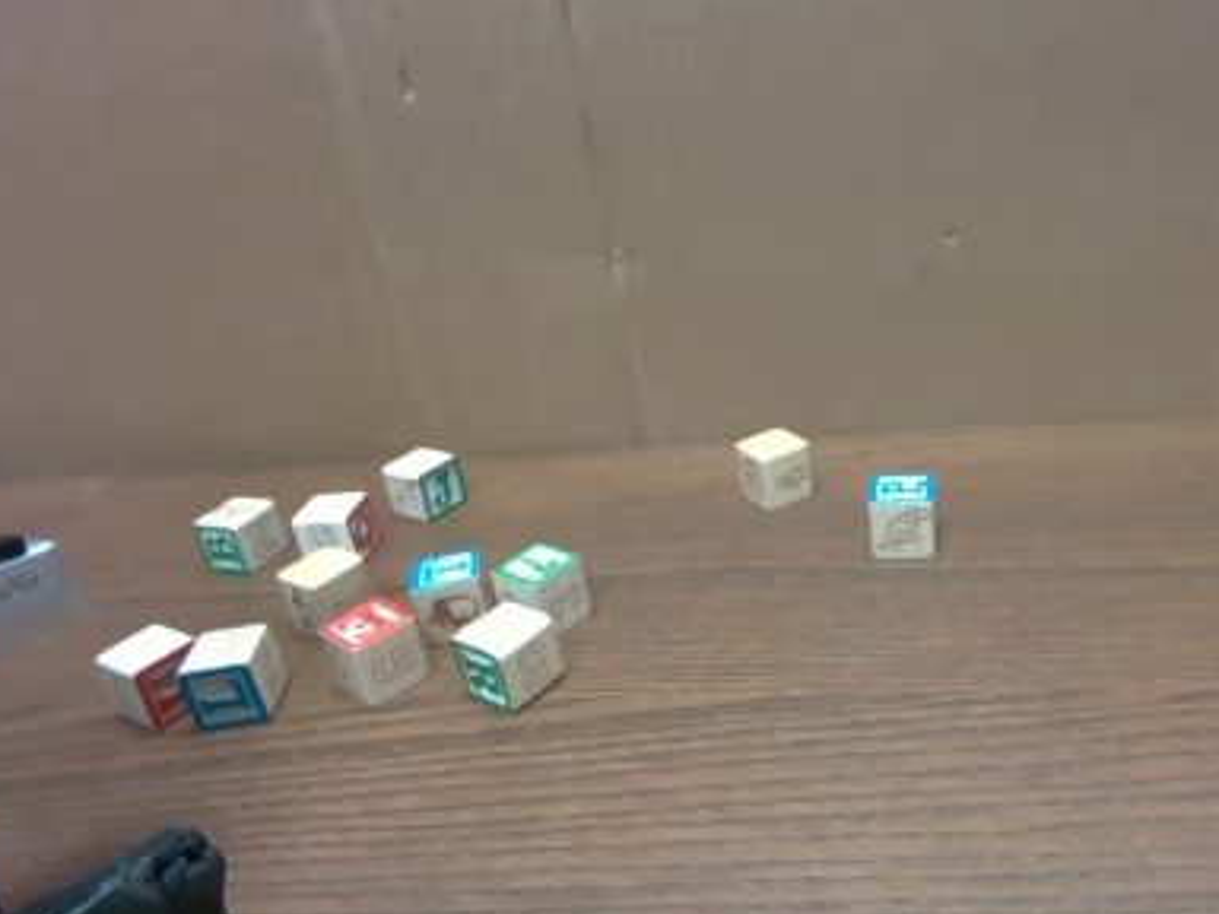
<question>Which way should I push the whitish cube at (906, 493) to get it closer to the cream cube at (509, 652): right or left, from the camera's view? Format: JSON</question>
<answer>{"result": "left"}</answer>
<question>To centre the whitish cube at (906, 493) in the photo, should the camera be panned left or right? Format: JSON</question>
<answer>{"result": "right"}</answer>
<question>Suppose a camera move to centre the red-printed wooden cube at (376, 639) is too large. Which side of centre will the red-printed wooden cube at (376, 639) end up on, left or right? Format: JSON</question>
<answer>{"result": "right"}</answer>
